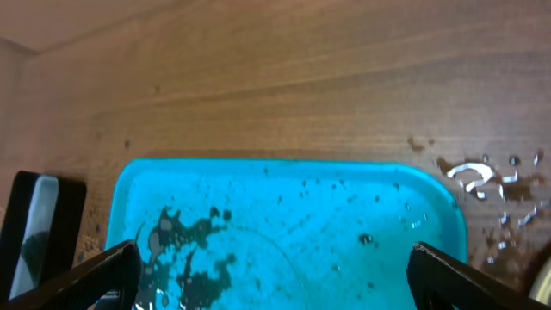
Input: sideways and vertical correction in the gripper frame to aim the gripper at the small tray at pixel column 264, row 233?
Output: Left by 0.9 cm, down by 11.5 cm.
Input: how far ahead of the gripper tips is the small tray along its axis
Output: 14.6 cm.
